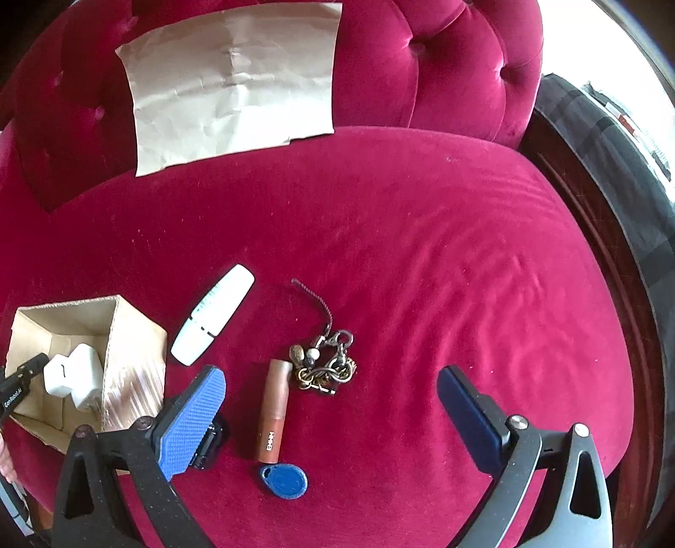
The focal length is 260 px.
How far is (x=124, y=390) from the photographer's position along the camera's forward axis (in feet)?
0.380

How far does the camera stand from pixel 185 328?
0.172 meters

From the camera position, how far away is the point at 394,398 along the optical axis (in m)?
0.174

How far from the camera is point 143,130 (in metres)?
0.258

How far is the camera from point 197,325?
0.173 metres

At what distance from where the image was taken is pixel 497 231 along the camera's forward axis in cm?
24.5

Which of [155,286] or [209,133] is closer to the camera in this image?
[155,286]

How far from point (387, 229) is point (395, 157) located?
4.98 inches

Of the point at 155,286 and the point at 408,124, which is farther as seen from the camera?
the point at 408,124

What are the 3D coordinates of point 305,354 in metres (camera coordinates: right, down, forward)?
(-0.021, 0.046, 0.185)

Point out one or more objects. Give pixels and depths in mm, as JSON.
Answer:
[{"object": "paper sheet", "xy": [234, 80], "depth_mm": 255}]

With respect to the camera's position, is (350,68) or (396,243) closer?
(396,243)

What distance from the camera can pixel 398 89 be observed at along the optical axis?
0.994 feet

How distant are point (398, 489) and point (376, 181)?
0.292m

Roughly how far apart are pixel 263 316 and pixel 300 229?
0.089 meters

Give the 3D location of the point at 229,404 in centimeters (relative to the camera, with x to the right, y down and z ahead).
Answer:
(-7.7, 8.4, 16.7)

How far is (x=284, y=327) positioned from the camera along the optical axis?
19.5cm

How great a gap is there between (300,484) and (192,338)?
0.130 metres
